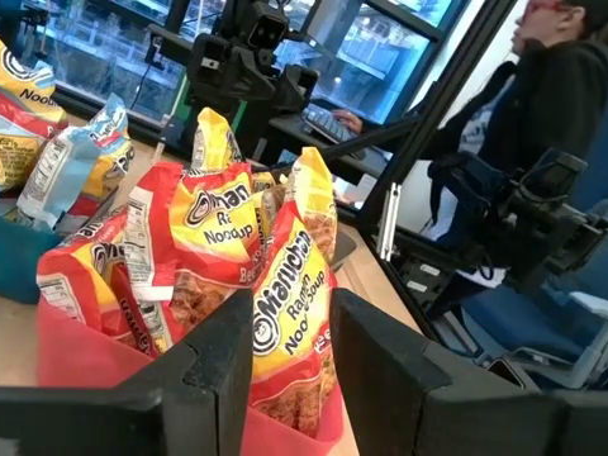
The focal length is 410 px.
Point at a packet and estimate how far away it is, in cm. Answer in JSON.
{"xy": [294, 367], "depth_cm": 22.5}
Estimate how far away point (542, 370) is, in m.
1.65
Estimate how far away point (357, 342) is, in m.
0.08
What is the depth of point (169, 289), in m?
0.21
